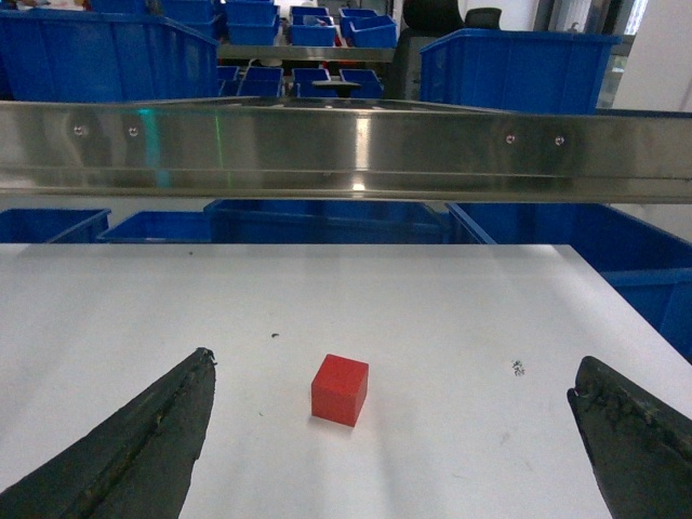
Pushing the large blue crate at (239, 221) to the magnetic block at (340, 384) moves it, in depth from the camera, closer
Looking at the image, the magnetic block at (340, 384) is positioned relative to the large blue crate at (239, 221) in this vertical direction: down.
